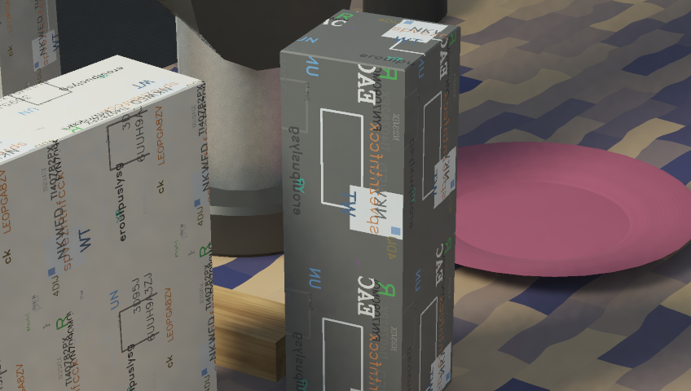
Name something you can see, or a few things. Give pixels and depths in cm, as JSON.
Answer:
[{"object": "plate", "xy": [564, 210], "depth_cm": 116.2}]

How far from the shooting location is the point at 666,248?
1087mm

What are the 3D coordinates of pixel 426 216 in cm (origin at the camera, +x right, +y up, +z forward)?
(4.1, -1.0, 88.4)

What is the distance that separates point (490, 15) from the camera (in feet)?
5.068

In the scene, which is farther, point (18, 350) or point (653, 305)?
point (653, 305)

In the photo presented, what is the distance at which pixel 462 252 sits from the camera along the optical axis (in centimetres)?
108.7

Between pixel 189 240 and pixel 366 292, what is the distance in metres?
0.092

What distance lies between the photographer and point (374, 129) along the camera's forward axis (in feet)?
2.764

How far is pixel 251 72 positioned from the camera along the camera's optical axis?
108.5 centimetres

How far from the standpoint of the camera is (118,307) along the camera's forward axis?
841 millimetres

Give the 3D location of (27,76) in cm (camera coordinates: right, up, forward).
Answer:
(-21.3, 7.9, 116.9)

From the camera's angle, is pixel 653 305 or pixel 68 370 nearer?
pixel 68 370

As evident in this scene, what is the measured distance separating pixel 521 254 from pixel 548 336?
0.323ft

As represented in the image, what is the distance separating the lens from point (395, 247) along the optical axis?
2.831 ft

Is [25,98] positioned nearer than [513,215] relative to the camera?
Yes

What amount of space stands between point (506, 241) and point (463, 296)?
0.074 meters

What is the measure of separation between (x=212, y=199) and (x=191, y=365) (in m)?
0.225

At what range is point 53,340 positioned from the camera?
0.811m
